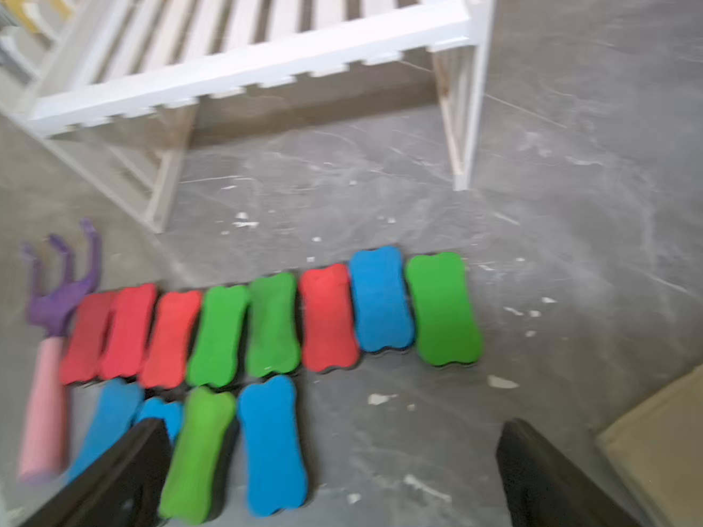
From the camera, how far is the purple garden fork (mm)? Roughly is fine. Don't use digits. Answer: three hundred thirty-four millimetres
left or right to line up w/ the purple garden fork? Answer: left
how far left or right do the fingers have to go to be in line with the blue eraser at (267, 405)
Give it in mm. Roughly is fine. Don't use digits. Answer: left by forty millimetres
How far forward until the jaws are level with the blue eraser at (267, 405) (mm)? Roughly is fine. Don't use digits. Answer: one hundred two millimetres
